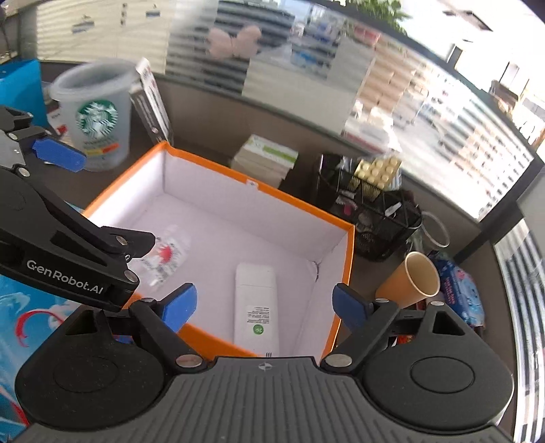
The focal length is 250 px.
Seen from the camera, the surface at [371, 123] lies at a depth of 374 millimeters.
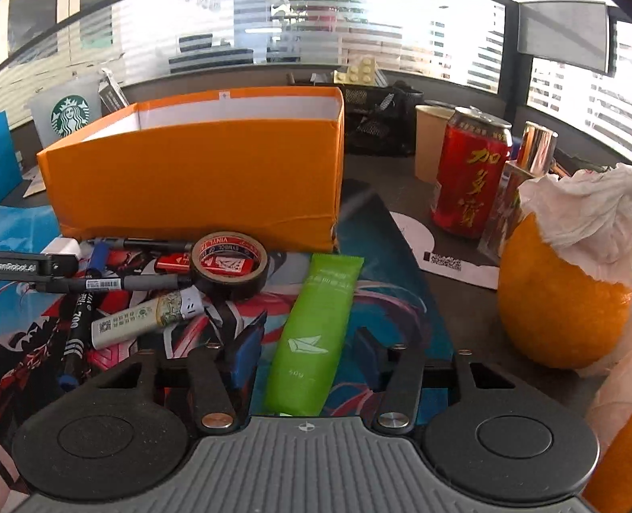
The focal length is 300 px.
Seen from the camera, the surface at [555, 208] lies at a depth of 115 millimeters.
